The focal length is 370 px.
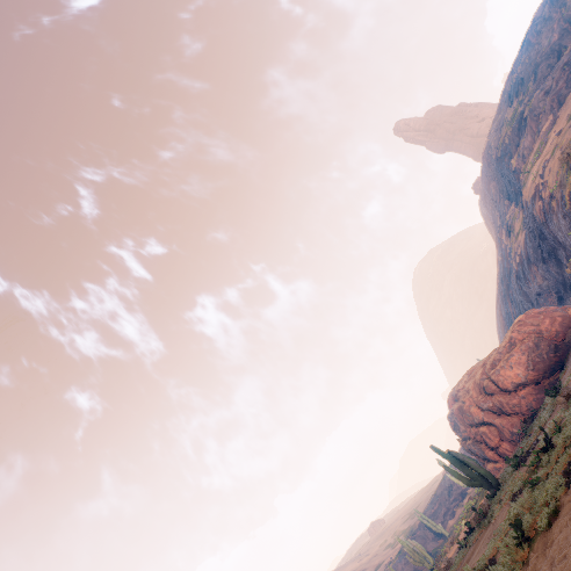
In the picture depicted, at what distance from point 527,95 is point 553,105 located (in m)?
10.6

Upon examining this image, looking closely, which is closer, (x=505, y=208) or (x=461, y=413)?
(x=461, y=413)

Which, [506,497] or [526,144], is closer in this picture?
[506,497]

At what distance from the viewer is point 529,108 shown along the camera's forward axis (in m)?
51.6

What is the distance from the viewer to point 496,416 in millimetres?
23429

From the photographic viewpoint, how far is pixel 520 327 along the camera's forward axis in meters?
23.5

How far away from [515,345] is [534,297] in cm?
2727

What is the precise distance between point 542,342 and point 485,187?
60590 mm

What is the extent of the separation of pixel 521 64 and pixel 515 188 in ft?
64.4

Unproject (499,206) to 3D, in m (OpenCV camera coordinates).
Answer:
(35.99, -12.81, 67.53)

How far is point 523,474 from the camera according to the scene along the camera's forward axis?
11.3 m

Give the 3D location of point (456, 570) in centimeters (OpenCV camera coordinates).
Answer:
(646, 1090, 1360)

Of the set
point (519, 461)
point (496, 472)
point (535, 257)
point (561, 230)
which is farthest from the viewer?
point (535, 257)

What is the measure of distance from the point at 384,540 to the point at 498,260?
5850 cm

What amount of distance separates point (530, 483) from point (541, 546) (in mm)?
3060

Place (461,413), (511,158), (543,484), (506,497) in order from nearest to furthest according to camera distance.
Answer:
1. (543,484)
2. (506,497)
3. (461,413)
4. (511,158)

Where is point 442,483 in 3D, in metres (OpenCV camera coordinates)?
(26.07, 33.52, 61.16)

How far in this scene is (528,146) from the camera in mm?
51325

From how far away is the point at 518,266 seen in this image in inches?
1974

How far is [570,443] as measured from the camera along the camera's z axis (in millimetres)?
8178

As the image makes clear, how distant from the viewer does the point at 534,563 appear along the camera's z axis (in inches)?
210

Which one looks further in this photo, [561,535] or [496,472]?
[496,472]

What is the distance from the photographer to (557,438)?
9.17m
